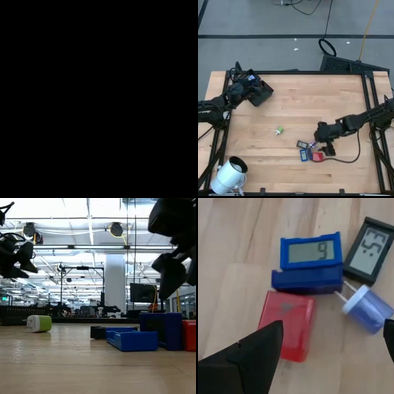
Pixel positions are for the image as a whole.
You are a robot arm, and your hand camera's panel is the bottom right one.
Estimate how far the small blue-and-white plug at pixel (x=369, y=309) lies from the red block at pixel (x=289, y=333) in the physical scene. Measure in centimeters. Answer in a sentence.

Going straight from the red block at pixel (x=289, y=333) to the small blue-and-white plug at pixel (x=369, y=309) covers 6.9 centimeters.

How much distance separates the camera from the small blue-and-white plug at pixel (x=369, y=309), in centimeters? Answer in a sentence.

The small blue-and-white plug at pixel (x=369, y=309) sits 13.7 centimeters from the camera.

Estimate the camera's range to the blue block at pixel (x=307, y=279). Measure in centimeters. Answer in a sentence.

The camera sees the blue block at pixel (x=307, y=279) at a depth of 15.0 centimeters.

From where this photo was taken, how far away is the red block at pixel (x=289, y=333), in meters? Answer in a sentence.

The camera sees the red block at pixel (x=289, y=333) at a depth of 0.148 meters.

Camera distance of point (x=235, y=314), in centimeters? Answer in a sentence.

From where the picture was taken, point (x=235, y=314) is about 19.5 centimeters away.

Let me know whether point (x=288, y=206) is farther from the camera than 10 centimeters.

yep

